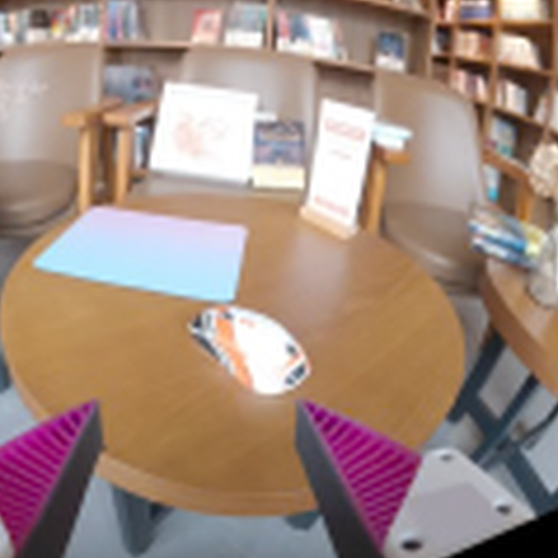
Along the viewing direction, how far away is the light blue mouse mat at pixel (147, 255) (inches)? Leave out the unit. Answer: 21
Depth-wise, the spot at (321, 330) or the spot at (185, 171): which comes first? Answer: spot at (321, 330)
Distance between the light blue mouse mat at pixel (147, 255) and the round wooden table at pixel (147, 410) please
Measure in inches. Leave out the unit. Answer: 10
